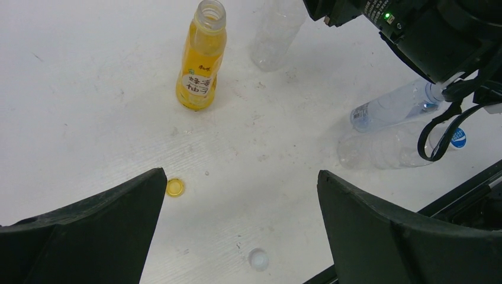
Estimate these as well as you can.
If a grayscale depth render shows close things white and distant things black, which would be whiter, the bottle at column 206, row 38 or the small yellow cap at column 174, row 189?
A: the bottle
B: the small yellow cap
A: the bottle
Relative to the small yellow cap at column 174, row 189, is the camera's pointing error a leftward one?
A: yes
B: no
B: no
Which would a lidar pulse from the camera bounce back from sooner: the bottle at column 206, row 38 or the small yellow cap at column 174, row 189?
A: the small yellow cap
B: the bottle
B: the bottle
